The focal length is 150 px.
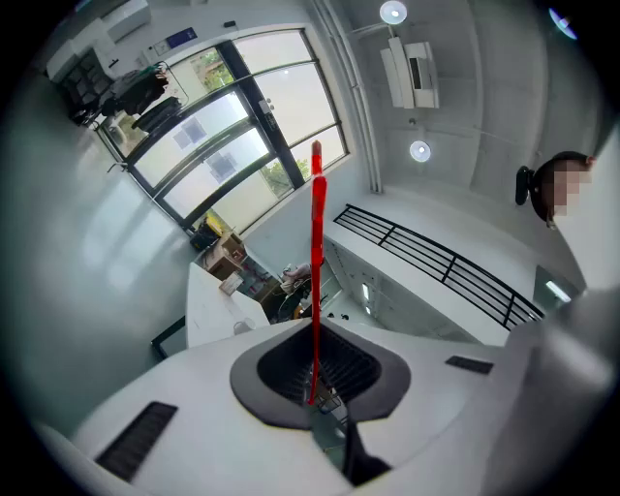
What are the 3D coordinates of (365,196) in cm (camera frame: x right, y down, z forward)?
(174.8, -167.1, 455.7)

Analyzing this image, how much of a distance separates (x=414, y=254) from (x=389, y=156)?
3.606 meters

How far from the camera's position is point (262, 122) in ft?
7.533

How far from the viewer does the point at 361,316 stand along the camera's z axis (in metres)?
5.512

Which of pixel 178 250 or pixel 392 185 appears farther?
pixel 392 185

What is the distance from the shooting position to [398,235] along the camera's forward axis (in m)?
3.180

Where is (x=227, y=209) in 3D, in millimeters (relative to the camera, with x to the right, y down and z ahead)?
(-1811, -783, 2805)

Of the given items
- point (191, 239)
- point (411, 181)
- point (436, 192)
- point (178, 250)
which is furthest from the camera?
point (411, 181)

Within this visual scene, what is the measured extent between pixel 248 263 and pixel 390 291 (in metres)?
3.567

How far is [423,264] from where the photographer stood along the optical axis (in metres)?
2.555

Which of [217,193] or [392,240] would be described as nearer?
[217,193]

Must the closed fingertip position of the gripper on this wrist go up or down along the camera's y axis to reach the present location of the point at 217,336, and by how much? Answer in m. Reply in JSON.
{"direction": "down", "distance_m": 0.346}

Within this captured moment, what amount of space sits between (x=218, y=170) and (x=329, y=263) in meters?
4.356

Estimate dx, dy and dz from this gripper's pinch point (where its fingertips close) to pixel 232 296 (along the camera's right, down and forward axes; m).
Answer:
(-0.570, 0.302, 0.821)

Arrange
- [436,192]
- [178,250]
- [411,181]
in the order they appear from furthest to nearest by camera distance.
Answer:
1. [411,181]
2. [436,192]
3. [178,250]

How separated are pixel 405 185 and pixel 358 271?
309.3 cm

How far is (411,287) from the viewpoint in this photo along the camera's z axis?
227.0 centimetres

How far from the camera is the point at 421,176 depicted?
3847 millimetres

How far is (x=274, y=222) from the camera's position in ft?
10.796

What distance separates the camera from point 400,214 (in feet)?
11.579

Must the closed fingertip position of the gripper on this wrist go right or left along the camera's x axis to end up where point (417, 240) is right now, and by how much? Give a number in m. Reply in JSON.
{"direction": "right", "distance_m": 2.343}

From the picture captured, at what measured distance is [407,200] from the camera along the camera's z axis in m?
3.701

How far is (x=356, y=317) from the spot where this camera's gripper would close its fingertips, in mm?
6429

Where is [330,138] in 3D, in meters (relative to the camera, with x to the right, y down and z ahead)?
(0.485, -2.927, 3.409)

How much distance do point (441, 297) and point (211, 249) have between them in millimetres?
4187

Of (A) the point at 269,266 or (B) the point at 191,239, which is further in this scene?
(A) the point at 269,266

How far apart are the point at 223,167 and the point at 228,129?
28.78 inches
